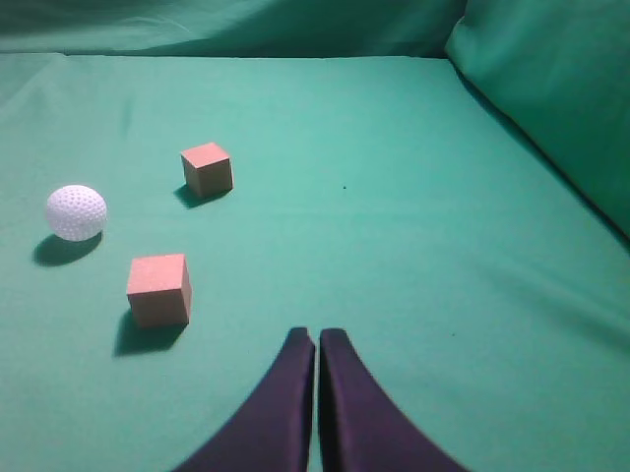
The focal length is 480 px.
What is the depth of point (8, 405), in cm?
24.7
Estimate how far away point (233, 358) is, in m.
0.27
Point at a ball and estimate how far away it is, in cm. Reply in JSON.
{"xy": [75, 210], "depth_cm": 32.7}
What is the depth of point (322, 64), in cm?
64.7
